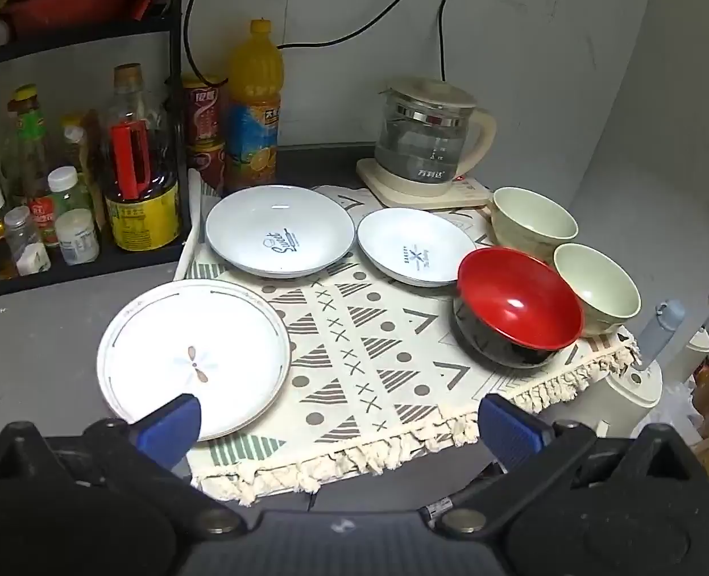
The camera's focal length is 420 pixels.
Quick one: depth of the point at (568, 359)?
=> About 0.515 m
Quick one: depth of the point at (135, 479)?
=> About 0.066 m
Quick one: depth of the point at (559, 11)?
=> About 0.712 m
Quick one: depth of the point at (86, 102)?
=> About 0.496 m
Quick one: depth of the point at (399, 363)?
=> About 0.465 m
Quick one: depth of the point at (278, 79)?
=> About 0.552 m
